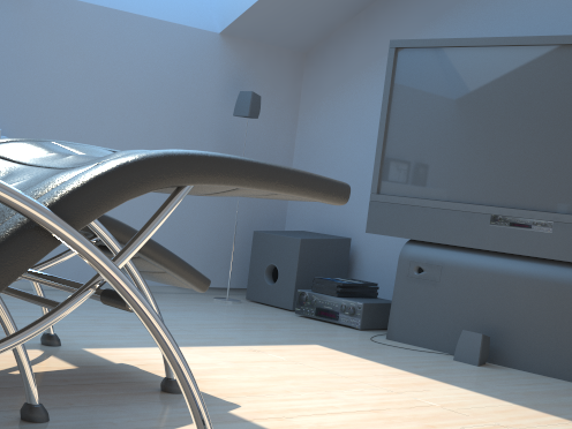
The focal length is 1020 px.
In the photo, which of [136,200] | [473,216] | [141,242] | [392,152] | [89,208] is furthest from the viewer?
[136,200]

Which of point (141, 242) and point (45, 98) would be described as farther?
point (45, 98)

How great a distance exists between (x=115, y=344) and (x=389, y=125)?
6.34 feet

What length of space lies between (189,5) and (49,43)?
981mm

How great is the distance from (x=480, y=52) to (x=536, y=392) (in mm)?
1652

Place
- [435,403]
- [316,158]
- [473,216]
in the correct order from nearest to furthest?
[435,403] < [473,216] < [316,158]

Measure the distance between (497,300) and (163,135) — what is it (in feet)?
7.01

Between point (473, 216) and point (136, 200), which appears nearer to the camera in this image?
point (473, 216)

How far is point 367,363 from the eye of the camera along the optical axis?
13.6ft

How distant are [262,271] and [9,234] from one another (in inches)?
164

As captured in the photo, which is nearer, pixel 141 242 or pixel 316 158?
pixel 141 242

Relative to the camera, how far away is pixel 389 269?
18.9ft

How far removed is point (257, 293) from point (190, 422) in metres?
3.09

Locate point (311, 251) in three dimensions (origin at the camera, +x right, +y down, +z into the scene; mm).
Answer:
(142, 209, 5685)

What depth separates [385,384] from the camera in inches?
147

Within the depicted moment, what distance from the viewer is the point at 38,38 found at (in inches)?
203

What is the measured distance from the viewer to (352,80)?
6.07 m

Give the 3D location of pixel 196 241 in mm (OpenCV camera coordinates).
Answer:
(-521, 158, 5940)

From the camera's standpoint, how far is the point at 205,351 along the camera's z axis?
3.97 m

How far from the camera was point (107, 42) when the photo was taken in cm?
542

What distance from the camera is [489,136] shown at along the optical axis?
15.5ft

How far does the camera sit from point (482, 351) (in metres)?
4.47

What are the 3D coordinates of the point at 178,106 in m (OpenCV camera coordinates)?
(-0.61, -0.60, 5.77)
